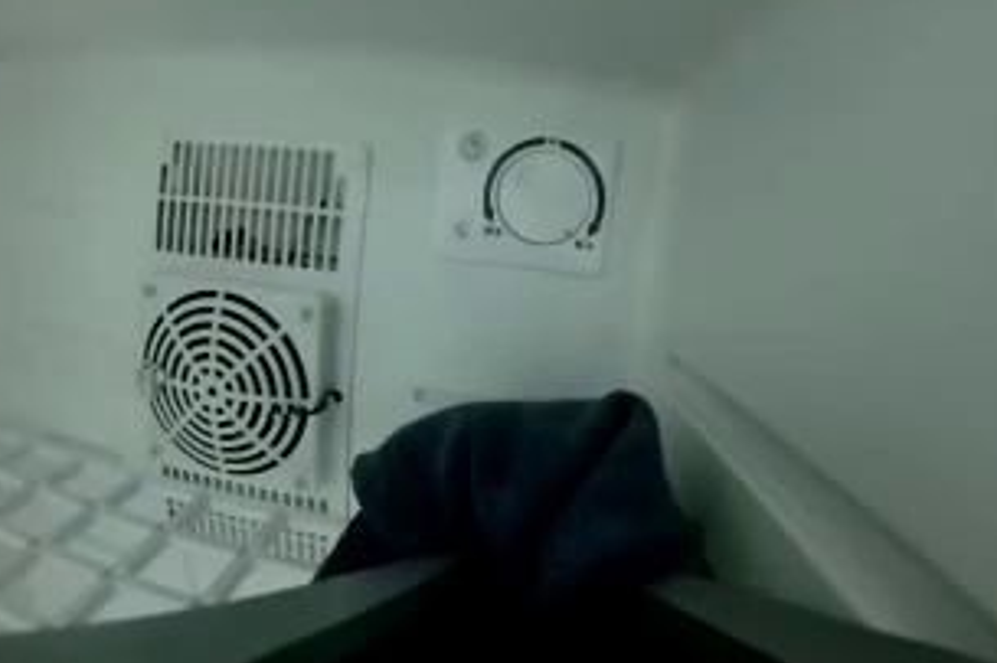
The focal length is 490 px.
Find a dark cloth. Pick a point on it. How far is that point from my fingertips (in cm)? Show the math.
Where the fingertips would meet: at (508, 545), depth ≈ 10.7 cm
Dark cloth: at (524, 481), depth ≈ 10.1 cm
Ahead = object depth − fingertip depth = 10.1 − 10.7 = -0.6 cm
Right of the fingertips ≈ 0.4 cm
Down from the fingertips ≈ -1.8 cm
Straight-line distance = √(ahead² + right² + down²) = √((-0.6)² + 0.4² + (-1.8)²) = 1.9 cm
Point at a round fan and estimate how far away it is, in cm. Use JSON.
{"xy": [233, 383], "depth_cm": 18.1}
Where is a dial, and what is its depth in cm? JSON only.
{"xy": [544, 191], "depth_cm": 18.3}
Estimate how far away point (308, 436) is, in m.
0.191
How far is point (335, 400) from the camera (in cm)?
19.2
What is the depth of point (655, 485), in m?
0.103
